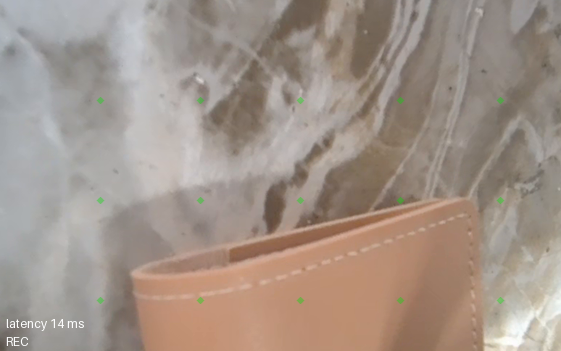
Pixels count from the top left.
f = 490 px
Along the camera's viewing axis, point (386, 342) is 9.0 centimetres out.
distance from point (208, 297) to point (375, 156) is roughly 5.7 centimetres
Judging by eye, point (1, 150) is 7.9 centimetres from the camera.
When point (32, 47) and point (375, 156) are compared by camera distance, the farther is point (375, 156).
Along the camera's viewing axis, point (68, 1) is 8.6 centimetres out.
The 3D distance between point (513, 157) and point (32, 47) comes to 11.7 centimetres.
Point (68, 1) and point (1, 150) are 2.6 centimetres apart.
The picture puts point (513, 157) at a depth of 13.7 centimetres.
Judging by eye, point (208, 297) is 7.3 centimetres from the camera.
